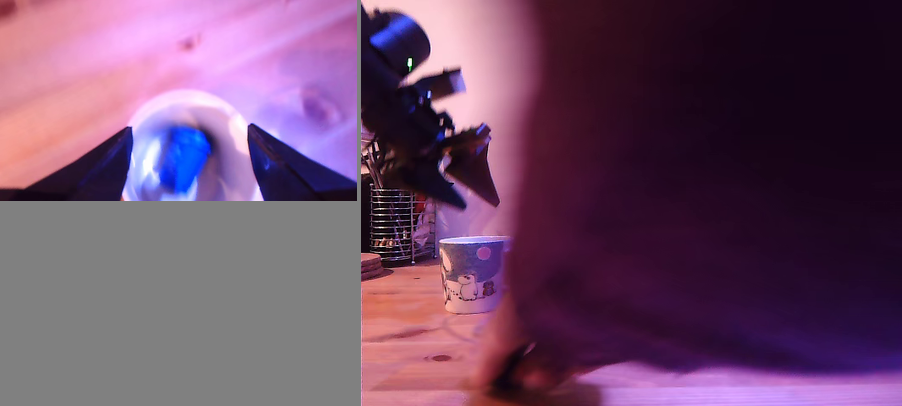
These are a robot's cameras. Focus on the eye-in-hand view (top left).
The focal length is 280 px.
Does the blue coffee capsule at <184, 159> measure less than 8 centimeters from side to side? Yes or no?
yes
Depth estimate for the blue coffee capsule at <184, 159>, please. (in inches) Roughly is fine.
It's roughly 8 inches from the lens.
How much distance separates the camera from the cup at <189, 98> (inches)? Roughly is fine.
Its depth is about 7 inches.
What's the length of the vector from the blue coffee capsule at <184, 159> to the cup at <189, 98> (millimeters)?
54 millimeters or so.
